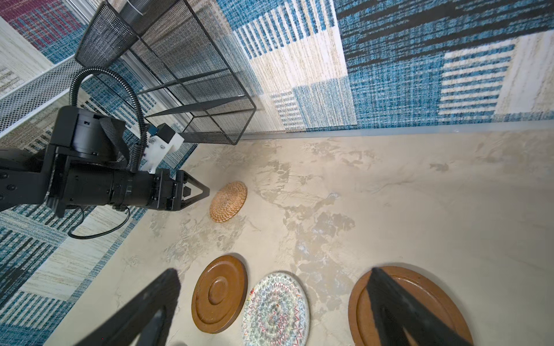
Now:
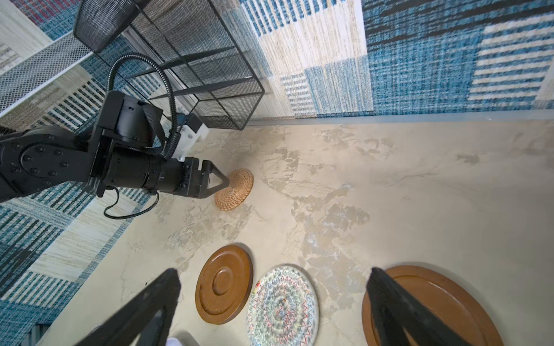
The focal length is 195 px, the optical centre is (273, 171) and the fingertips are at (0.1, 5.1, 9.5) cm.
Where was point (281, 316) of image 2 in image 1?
[274, 321]
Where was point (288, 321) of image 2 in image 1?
[280, 325]
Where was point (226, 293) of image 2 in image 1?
[222, 303]
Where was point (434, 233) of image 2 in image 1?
[412, 236]
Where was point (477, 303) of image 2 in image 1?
[448, 297]
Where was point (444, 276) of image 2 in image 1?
[420, 274]
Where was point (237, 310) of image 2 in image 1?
[232, 318]
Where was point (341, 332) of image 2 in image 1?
[330, 332]
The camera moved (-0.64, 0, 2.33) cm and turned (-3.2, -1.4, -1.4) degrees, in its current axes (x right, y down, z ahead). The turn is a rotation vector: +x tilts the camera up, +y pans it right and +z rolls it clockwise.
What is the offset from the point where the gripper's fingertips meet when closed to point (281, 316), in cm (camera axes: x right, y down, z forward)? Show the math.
Match in image 1: (274, 321)
Lens distortion: small
Without the rotation = (274, 321) rotated by (3.2, 1.4, 1.4) degrees = (275, 304)
Parallax in y = 304 - 316 = -12 px
Pixels from centre = 304 - 171 = 133 px
Depth = (focal length * move down - pixels from centre * move ahead) / parallax = (195 * 0 - 133 * 2.33) / (-12) = (0 - 309.89) / (-12) = -309.89 / (-12) = 25.8 cm
Right of the camera ~ 1.0 cm
Down from the camera ~ 17.9 cm
Offset = (right, down, depth) - fingertips = (1.0, 17.9, 25.8) - (0.1, 5.1, 9.5) = (0.9, 12.8, 16.3) cm
Between the fingers? no
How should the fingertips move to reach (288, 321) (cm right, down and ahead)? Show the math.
Match in image 1: (280, 325)
Lens distortion: small
Without the rotation = (280, 325) rotated by (3.2, 1.4, 1.4) degrees = (281, 308)
Parallax in y = 308 - 321 = -13 px
Pixels from centre = 308 - 171 = 137 px
Depth = (focal length * move down - pixels from centre * move ahead) / parallax = (195 * 0 - 137 * 2.33) / (-13) = (0 - 319.21) / (-13) = -319.21 / (-13) = 24.6 cm
Right of the camera ~ 1.8 cm
Down from the camera ~ 17.8 cm
Offset = (right, down, depth) - fingertips = (1.8, 17.8, 24.6) - (0.1, 5.1, 9.5) = (1.7, 12.7, 15.1) cm
Between the fingers? no
